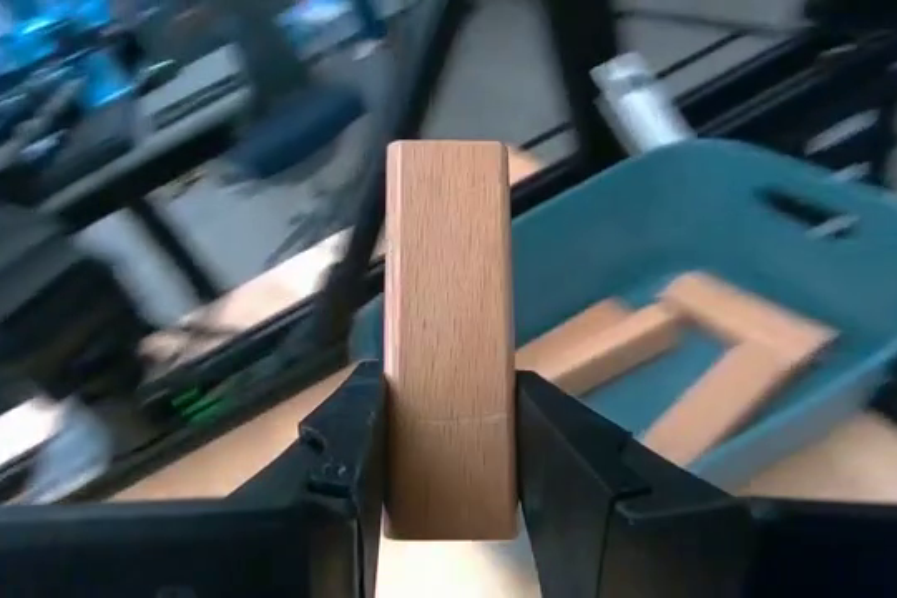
- Say the depth of the tan wood block. Answer in a sentence.
- That's 96 mm.
- the tan wood block how wide
Tell me briefly.
- Just about 23 mm.
- how big is the tan wood block lengthwise
Answer in a sentence.
- I'd say 73 mm.
